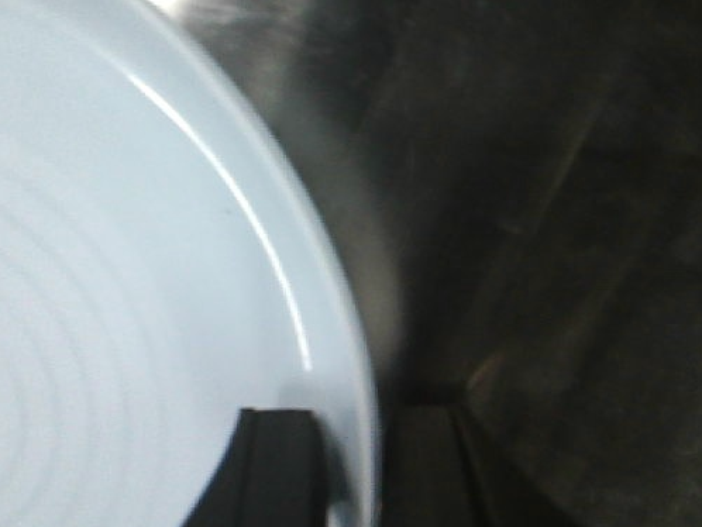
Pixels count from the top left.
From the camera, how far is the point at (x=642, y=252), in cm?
The point at (x=642, y=252) appears at a camera distance of 12cm.
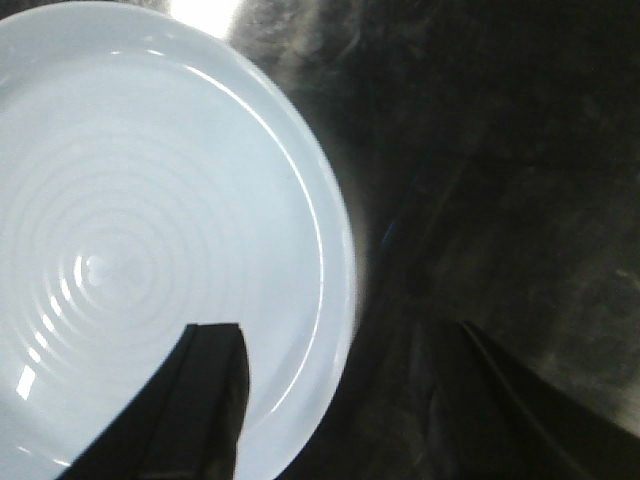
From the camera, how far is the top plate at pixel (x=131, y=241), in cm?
The top plate at pixel (x=131, y=241) appears at a camera distance of 19cm.
